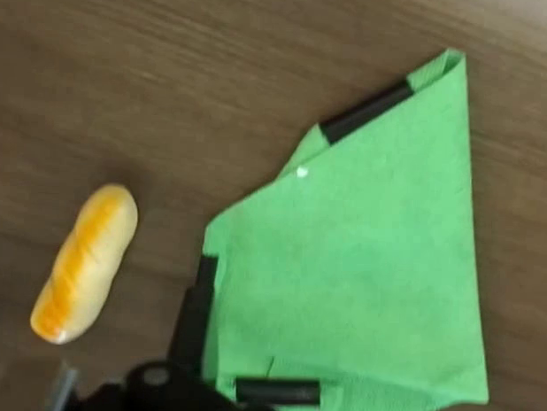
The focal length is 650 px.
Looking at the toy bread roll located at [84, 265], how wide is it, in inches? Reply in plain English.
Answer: Approximately 1.3in.
